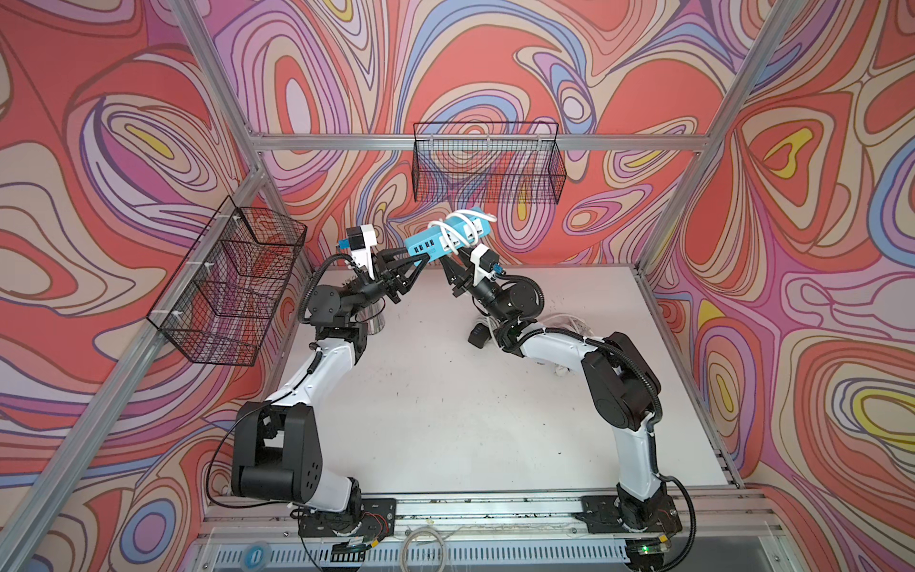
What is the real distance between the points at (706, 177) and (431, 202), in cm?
77.2
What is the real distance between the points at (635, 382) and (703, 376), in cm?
57.7
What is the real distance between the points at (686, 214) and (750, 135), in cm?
25.9
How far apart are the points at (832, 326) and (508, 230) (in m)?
0.788
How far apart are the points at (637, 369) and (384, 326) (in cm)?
72.3
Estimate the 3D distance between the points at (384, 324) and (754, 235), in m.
0.963
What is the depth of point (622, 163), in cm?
98.4
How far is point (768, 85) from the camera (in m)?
0.762
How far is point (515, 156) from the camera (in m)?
0.979
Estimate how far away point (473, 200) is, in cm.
109.2
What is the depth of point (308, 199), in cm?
105.3
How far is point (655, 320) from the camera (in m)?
1.097
